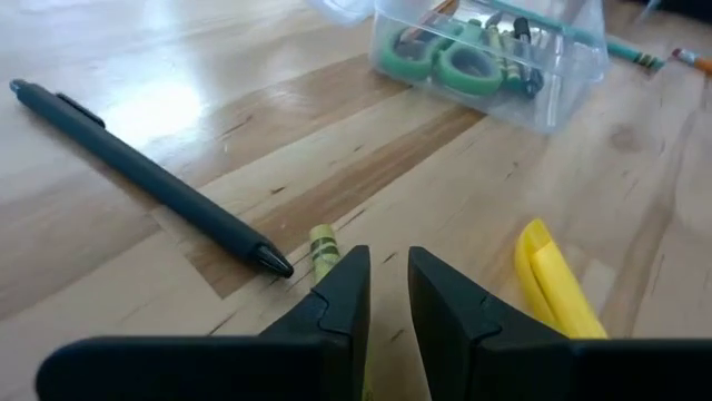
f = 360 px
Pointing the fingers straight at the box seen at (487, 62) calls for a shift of 58 millimeters right and 61 millimeters up.
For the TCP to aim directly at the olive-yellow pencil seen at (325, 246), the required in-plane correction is 21 millimeters left and 2 millimeters up.
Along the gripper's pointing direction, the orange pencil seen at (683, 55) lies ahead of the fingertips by 198 millimeters.
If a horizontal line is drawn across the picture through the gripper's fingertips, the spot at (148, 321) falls below it.
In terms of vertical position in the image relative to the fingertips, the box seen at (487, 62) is further up.
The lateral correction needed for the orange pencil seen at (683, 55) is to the right.
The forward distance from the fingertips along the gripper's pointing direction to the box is 109 millimeters.
